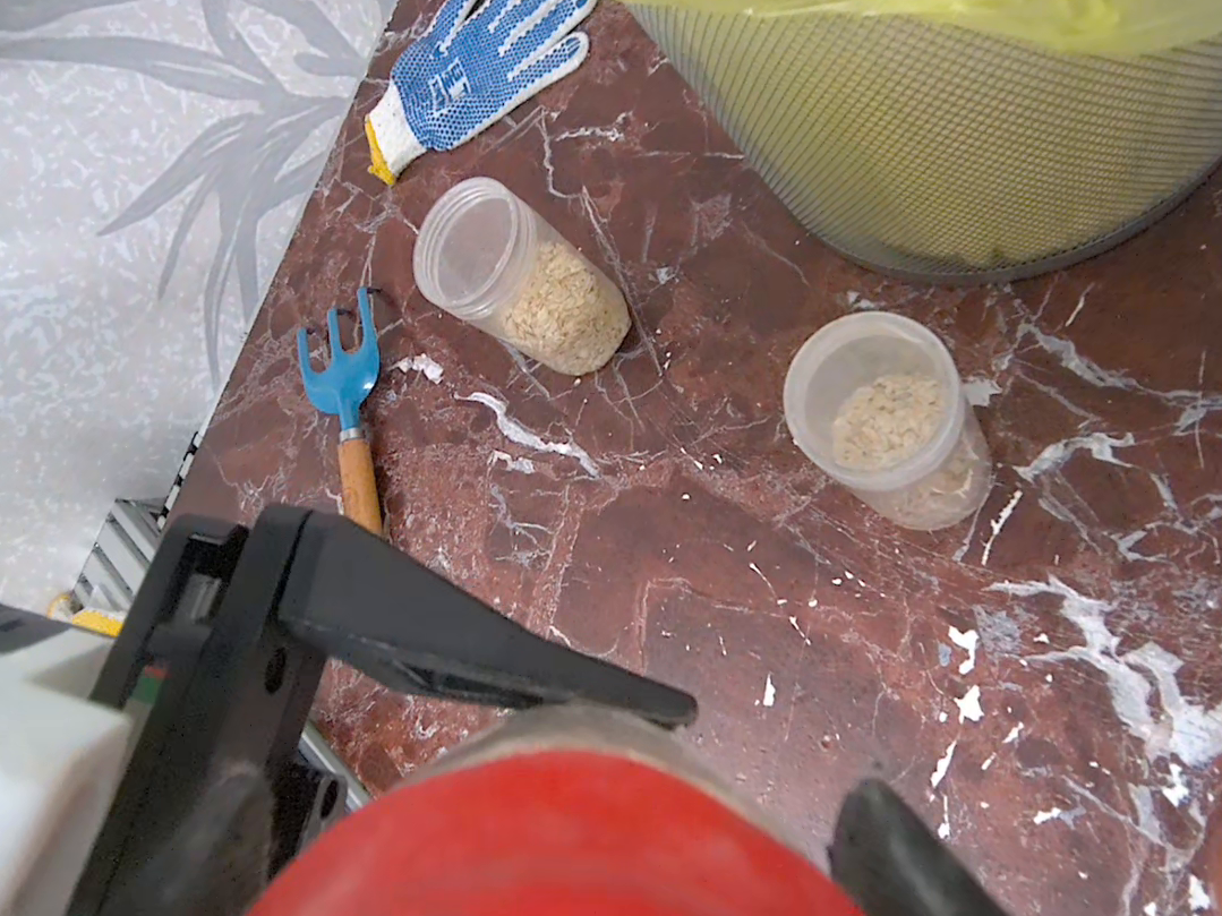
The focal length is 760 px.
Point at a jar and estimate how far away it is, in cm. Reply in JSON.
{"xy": [498, 268], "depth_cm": 36.1}
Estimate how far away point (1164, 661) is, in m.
0.286
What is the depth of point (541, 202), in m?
0.523
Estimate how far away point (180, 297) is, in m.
0.711
